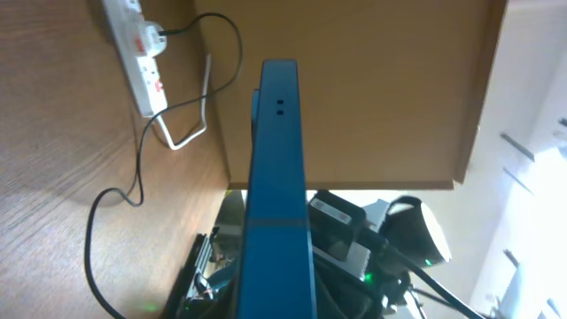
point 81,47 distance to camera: 36.7 centimeters
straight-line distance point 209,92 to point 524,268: 305.1 centimeters
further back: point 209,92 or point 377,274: Point 209,92
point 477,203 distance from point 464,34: 268.3 centimeters
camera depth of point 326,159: 94.8 centimeters
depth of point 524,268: 247.4 centimeters
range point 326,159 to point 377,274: 66.1 centimeters
